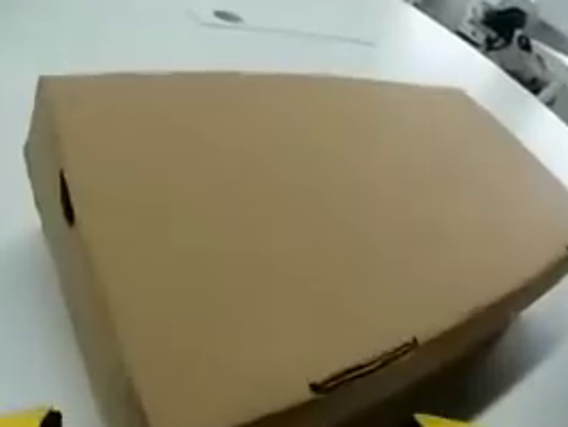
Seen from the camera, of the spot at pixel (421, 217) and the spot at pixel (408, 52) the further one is the spot at pixel (408, 52).
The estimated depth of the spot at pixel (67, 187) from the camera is 14 centimetres.
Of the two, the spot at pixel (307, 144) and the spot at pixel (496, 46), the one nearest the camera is the spot at pixel (307, 144).
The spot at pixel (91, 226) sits 13 centimetres from the camera.
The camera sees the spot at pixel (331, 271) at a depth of 15 centimetres.
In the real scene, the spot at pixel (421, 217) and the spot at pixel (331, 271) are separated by 6 centimetres, point to point.
